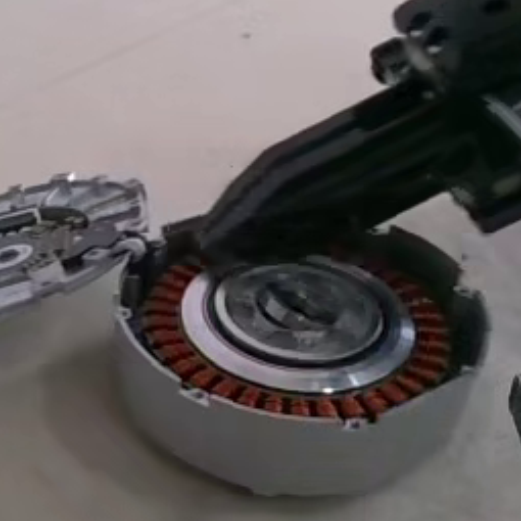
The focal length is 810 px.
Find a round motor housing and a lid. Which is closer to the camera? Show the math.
Round motor housing: at (315, 372), depth ≈ 17.9 cm
Lid: at (19, 248), depth ≈ 23.6 cm
Comparison: 17.9 < 23.6
Answer: round motor housing
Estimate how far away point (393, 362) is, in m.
0.181
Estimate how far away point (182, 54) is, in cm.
39.8
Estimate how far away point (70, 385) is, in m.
0.199
